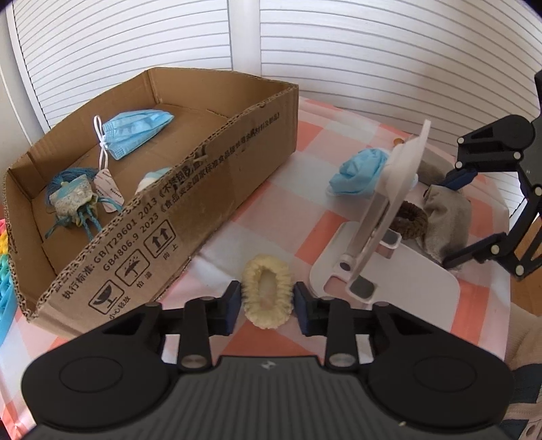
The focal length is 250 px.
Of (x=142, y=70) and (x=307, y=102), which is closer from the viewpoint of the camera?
(x=307, y=102)

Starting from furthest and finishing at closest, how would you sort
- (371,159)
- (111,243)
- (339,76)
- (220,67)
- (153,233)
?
(220,67) > (339,76) > (371,159) > (153,233) > (111,243)

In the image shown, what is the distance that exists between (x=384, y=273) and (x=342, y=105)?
1.161 ft

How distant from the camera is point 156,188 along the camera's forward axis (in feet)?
0.400

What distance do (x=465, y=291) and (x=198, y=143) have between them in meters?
0.290

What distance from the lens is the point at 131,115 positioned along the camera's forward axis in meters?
0.233

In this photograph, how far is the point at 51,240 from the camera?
0.575ft

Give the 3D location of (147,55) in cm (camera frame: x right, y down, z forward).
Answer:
(-25.2, -36.3, 39.5)

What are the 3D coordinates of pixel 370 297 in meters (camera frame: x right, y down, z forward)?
(0.064, 0.043, 0.144)

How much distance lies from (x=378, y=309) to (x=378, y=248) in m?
0.096

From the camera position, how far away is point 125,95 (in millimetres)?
278

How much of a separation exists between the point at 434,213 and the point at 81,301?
26.1 centimetres

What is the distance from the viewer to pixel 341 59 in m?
0.337

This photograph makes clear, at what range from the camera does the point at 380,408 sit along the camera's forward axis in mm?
40

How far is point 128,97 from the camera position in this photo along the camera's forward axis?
0.285 m

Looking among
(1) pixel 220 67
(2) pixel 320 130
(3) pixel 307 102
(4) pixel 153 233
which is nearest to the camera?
(4) pixel 153 233

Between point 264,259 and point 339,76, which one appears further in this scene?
point 339,76

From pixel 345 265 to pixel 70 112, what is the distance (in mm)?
816

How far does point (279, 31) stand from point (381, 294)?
40.2 centimetres

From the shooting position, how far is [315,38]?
31.7 cm

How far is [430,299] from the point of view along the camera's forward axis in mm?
155

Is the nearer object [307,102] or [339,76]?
[307,102]

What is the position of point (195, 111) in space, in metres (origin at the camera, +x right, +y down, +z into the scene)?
(-0.094, -0.151, 0.293)
